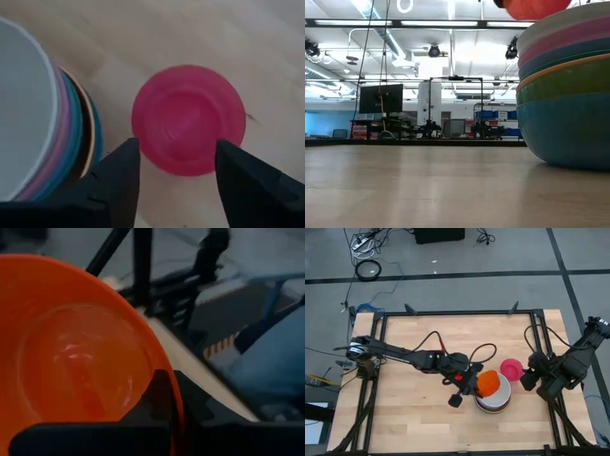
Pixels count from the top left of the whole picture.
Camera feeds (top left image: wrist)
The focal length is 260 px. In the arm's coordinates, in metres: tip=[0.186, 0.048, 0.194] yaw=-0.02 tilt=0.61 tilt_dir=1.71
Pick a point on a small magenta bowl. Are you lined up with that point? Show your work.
Small magenta bowl: pixel (188, 119)
Where the gripper would land, going straight down: (177, 162)
Gap right in the picture ≈ 0.014 m
Gap up in the picture ≈ 0.051 m
Picture right, in the arm's axes = (cos(yaw), sin(yaw)) = (cos(-0.02), sin(-0.02)) = (1.000, -0.020)
Picture up, in the arm's axes = (-sin(yaw), cos(yaw)) = (0.020, 1.000)
Move = gap right × picture right + gap up × picture up = 0.014 × (1.000, -0.020) + 0.051 × (0.020, 1.000) = (0.015, 0.051) m
New position = tip + move = (0.186, 0.048) + (0.015, 0.051) = (0.201, 0.099) m
Length of the move = √(0.015² + 0.051²) = 0.053 m
Lined up (within 0.02 m)? 0.053 ≥ 0.02, so no
